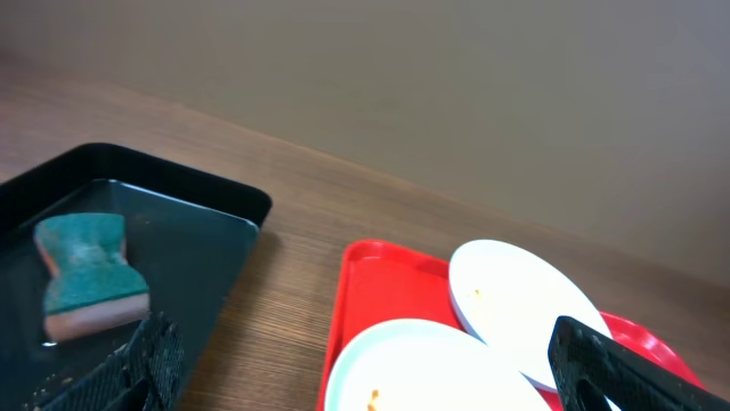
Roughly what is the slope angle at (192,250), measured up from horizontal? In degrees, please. 1 degree
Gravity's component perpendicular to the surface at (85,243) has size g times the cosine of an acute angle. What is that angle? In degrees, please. 2 degrees
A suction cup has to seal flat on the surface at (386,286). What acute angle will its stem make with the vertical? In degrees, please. 1 degree
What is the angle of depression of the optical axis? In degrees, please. 29 degrees
